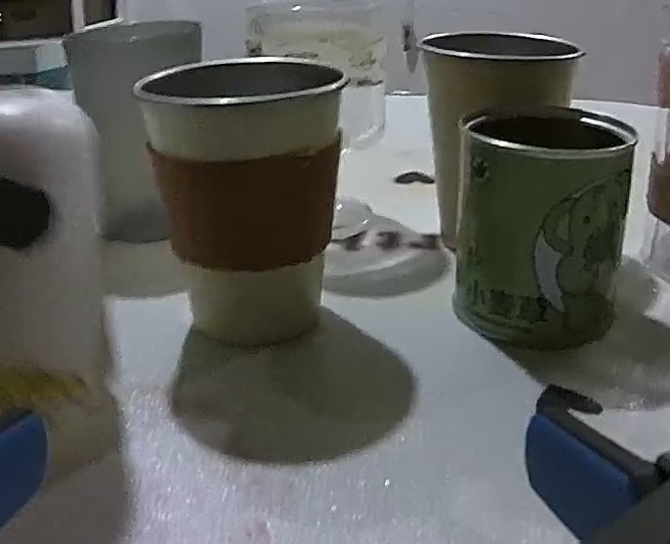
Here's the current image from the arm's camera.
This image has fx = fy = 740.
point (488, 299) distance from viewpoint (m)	0.30
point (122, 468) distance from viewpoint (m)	0.23
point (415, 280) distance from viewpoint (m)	0.35
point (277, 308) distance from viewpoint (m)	0.30
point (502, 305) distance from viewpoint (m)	0.30
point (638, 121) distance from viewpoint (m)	0.61
